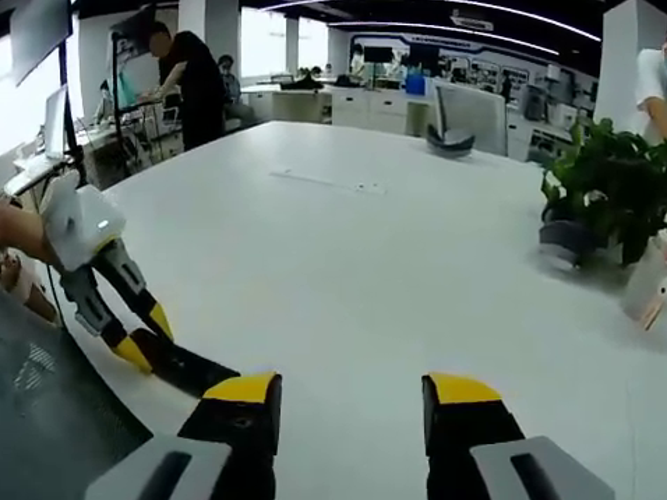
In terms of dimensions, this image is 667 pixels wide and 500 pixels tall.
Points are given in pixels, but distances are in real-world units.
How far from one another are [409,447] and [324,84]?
380.3 centimetres

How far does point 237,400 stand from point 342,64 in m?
6.545

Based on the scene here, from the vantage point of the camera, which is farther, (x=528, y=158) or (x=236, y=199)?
(x=528, y=158)

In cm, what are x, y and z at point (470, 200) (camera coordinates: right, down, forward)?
(31.1, -11.2, 60.6)

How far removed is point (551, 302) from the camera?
336 millimetres

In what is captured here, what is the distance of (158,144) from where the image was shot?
224.2 cm

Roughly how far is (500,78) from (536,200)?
5112 mm

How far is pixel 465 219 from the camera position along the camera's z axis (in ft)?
1.744

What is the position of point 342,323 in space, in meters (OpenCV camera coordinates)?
(0.010, 0.085, 0.332)

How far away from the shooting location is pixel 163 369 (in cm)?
25.2

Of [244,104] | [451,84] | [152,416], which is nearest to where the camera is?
[152,416]

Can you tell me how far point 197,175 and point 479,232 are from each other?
721 mm

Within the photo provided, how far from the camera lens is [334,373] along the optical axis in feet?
0.908

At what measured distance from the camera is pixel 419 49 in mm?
4161

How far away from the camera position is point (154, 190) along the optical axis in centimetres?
66.5

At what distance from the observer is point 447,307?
34.6 cm

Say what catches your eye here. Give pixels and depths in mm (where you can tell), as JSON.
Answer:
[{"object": "remote", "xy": [198, 369], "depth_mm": 255}, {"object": "potted plant", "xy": [620, 187]}]

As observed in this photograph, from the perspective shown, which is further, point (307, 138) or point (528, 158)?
point (528, 158)
